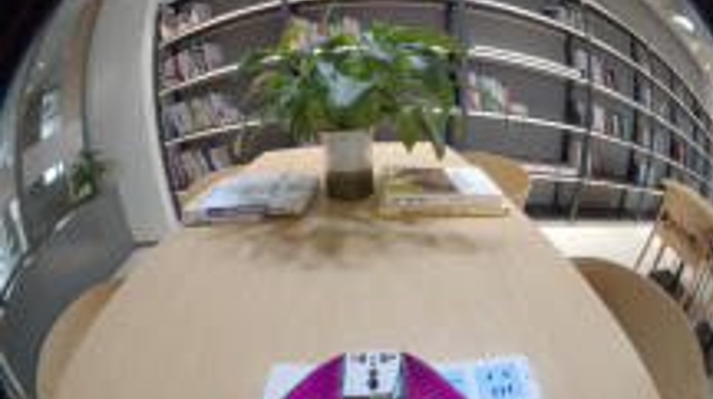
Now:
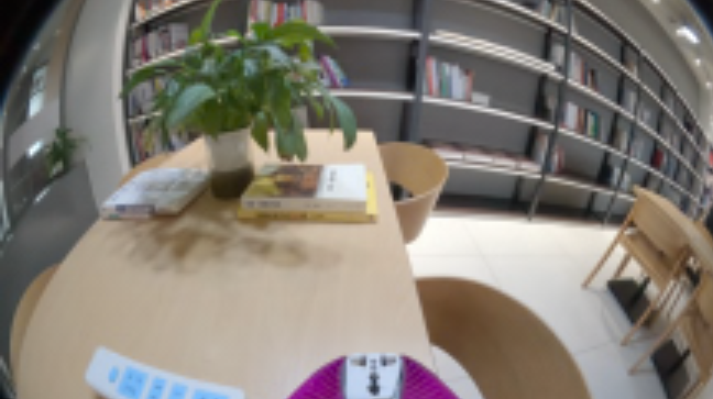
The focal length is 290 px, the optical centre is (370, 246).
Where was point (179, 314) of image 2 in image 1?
[373, 310]
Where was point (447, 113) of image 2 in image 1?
[491, 125]
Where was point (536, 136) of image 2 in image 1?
[569, 141]
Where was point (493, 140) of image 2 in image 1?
[531, 148]
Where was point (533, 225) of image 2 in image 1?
[575, 228]
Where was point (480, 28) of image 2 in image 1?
[508, 39]
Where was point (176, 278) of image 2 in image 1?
[342, 275]
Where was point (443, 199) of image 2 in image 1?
hidden
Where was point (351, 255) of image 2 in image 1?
[510, 241]
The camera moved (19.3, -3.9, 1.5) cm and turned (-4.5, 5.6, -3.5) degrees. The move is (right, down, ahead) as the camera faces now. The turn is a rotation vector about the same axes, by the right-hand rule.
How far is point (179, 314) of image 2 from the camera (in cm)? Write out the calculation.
Same point in image 1: (373, 310)
Lens distortion: too large to triangulate
Estimated depth ≈ 27.6 cm
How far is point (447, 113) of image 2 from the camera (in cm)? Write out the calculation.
Same point in image 1: (491, 125)
Lens distortion: too large to triangulate
Estimated depth ≈ 192.1 cm
